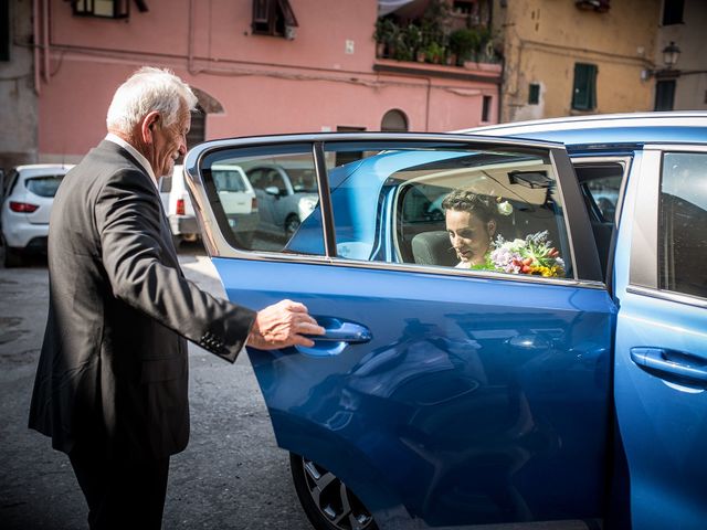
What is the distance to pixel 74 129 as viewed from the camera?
1755 centimetres

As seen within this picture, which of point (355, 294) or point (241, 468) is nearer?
point (355, 294)

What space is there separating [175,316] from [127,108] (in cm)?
65

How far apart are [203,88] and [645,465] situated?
18529mm

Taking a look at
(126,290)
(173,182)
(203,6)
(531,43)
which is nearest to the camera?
(126,290)

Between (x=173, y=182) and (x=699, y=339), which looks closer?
(x=699, y=339)

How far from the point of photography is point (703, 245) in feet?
7.69

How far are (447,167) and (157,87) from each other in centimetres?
114

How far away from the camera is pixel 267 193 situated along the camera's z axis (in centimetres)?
1505

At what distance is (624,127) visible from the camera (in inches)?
103

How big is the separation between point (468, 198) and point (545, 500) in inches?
45.0

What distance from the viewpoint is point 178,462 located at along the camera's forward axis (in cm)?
379

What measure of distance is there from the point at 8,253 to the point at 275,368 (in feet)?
31.6

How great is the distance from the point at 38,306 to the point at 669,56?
2082cm

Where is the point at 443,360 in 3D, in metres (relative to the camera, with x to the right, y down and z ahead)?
(0.27, 0.29, 2.19)

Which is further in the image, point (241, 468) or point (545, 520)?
point (241, 468)

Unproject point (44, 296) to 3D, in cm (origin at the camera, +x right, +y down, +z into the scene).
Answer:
(-359, 37, 847)

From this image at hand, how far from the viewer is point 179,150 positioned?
7.62 ft

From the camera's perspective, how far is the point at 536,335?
220cm

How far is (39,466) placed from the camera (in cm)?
370

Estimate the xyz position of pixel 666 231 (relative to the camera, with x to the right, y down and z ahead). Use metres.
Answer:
(1.01, -0.11, 2.35)

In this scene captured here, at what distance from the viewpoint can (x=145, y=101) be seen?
2090 mm

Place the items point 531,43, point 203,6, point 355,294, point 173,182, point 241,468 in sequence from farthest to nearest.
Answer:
point 531,43, point 203,6, point 173,182, point 241,468, point 355,294
